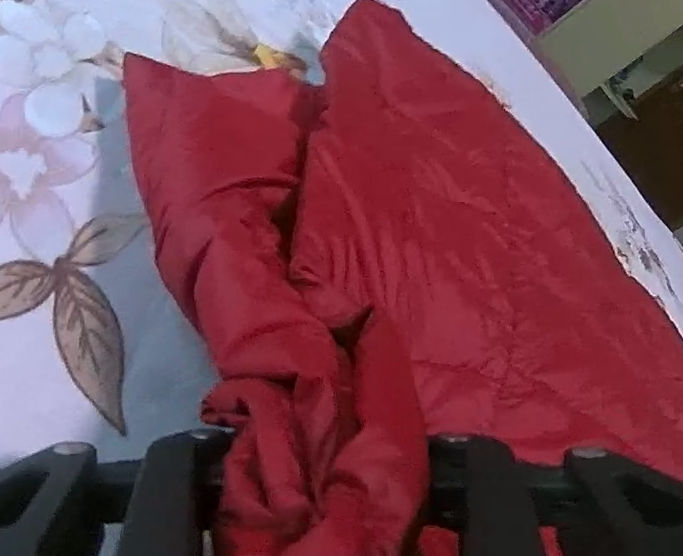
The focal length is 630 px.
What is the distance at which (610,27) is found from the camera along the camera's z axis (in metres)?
2.235

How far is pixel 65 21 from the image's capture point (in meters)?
0.191

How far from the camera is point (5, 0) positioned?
17.4cm

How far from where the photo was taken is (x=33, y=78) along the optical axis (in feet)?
0.558

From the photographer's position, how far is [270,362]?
12.6 cm

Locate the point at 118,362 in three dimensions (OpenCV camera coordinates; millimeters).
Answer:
(-55, 21, 148)

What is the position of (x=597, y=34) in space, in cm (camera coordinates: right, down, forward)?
(103.3, -97.1, 226.9)

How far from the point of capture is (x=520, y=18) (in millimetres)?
2314

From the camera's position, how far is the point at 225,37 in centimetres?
25.7

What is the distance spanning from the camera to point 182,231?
0.485ft

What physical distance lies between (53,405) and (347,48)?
0.684 feet

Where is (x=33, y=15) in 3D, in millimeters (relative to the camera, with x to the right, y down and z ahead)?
(-103, -87, 181)

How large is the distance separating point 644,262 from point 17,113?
0.571 meters

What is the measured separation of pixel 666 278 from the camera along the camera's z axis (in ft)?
1.998

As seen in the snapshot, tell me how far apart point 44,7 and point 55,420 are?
143mm
